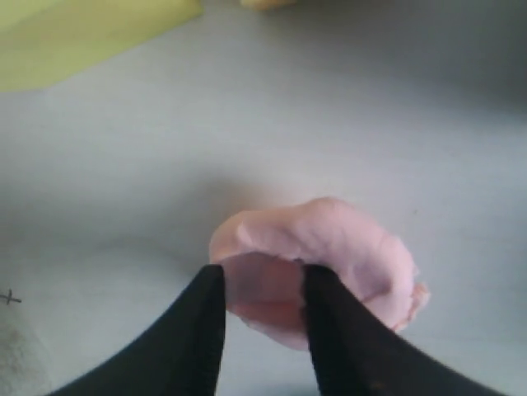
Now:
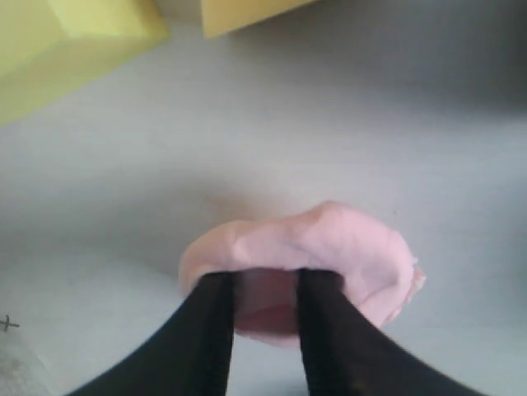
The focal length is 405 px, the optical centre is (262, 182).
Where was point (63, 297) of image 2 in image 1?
[71, 273]
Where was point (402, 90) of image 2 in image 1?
[433, 82]
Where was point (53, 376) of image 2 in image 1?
[50, 357]
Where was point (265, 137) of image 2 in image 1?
[290, 121]
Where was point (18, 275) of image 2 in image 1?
[28, 246]
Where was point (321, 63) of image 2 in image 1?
[354, 48]
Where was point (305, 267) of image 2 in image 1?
moved
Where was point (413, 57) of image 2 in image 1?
[448, 49]
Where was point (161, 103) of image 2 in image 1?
[190, 79]
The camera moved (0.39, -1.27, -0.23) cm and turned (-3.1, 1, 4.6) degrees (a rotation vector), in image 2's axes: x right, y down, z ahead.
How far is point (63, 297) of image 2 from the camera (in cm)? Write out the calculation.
Match in image 1: (71, 273)
Lens distortion: small
Corrected for the turn = (71, 273) rotated by (3.1, -1, -4.6) degrees = (72, 266)
Parallax in y = 266 - 297 = -31 px
Pixels from centre = 266 - 182 = 84 px
Depth = (focal length · move down - pixels from centre · move ahead) / parallax = (405 · (-1.27) - 84 · (-0.23)) / (-31) = (-514.35 - (-19.32)) / (-31) = -495.03 / (-31) = 16.0 cm
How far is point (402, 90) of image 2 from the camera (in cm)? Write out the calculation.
Match in image 1: (433, 82)
Lens distortion: small
Corrected for the turn = (433, 82) rotated by (3.1, -1, -4.6) degrees = (418, 46)
Parallax in y = 46 - 90 = -44 px
Pixels from centre = 46 - 182 = -136 px
Depth = (focal length · move down - pixels from centre · move ahead) / parallax = (405 · (-1.27) - (-136) · (-0.23)) / (-44) = (-514.35 - 31.28) / (-44) = -545.63 / (-44) = 12.4 cm
